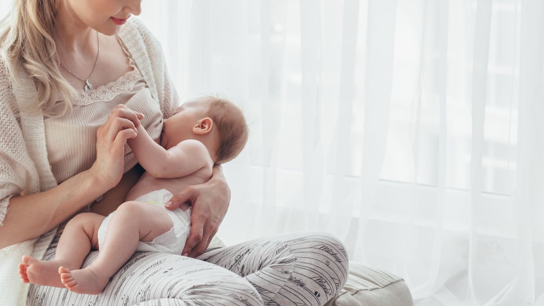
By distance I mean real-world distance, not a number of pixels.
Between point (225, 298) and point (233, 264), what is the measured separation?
32 centimetres

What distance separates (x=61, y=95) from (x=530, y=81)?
1207 millimetres

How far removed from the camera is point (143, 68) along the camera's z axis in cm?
196

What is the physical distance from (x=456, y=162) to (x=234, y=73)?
751mm

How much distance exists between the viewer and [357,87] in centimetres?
255

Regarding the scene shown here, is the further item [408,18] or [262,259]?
[408,18]

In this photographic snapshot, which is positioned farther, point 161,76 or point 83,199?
point 161,76

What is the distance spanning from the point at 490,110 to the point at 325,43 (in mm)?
529

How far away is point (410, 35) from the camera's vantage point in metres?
2.43

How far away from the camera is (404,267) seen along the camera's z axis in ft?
8.08

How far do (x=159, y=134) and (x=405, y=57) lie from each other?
871mm

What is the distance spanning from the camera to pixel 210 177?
190 cm

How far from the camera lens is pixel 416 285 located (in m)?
2.44

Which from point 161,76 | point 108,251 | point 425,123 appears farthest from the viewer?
point 425,123

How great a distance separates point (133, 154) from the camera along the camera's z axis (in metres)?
1.84

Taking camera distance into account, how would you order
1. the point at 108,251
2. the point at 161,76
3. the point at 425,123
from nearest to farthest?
the point at 108,251
the point at 161,76
the point at 425,123

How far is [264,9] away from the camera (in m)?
2.56

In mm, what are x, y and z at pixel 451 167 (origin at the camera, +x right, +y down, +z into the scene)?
(519, 41, 2425)

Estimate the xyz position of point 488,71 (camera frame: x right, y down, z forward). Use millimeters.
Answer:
(593, -224, 2306)

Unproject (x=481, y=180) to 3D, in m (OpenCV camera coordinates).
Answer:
(0.57, 0.07, 2.29)

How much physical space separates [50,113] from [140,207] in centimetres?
29

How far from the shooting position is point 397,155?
8.19 ft

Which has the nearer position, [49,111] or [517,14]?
[49,111]
